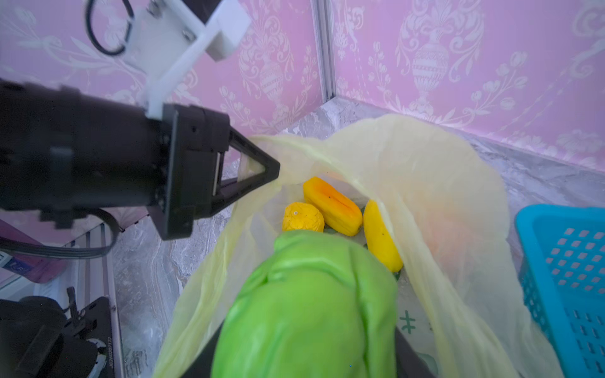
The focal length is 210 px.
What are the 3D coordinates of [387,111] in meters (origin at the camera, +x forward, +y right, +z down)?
(0.601, 0.234, -0.192)

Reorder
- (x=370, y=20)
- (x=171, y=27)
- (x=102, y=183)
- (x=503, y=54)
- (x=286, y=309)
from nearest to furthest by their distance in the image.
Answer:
(x=286, y=309)
(x=102, y=183)
(x=171, y=27)
(x=503, y=54)
(x=370, y=20)

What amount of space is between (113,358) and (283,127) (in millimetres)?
621

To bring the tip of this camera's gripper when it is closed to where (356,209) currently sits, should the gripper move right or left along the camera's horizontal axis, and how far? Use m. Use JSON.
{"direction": "right", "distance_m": 0.083}

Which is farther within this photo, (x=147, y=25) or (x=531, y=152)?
(x=531, y=152)

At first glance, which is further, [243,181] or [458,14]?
[458,14]

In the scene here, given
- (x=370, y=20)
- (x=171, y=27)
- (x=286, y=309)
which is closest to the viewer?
(x=286, y=309)

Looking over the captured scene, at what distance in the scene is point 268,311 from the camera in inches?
2.47

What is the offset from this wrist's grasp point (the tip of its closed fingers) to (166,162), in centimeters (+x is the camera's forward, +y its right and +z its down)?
(2.2, -7.4, -6.2)

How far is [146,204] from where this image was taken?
0.124 meters

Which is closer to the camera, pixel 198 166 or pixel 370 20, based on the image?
pixel 198 166

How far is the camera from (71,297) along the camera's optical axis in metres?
0.347

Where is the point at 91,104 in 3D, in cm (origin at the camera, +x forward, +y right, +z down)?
(10.5, -10.6, -3.7)

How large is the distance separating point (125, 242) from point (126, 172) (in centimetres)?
45.4

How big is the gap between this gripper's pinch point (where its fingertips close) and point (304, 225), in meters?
0.225

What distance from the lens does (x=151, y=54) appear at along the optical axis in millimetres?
125

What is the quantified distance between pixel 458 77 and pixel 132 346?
28.95 inches

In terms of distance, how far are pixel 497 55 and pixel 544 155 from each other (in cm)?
20.1

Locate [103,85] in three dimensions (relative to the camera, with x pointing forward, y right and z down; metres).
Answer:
(0.405, -0.383, -0.176)

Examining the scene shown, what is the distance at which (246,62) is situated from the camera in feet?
1.816

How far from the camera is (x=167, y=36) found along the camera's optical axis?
12.7cm

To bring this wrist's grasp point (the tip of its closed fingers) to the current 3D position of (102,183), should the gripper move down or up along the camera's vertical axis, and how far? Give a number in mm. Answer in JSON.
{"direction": "up", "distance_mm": 51}

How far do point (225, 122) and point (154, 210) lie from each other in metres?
0.066

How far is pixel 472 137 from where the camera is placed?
46.1cm

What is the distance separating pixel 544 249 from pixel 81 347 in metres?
0.556

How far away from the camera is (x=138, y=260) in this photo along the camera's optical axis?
15.92 inches

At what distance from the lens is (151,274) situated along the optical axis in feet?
1.242
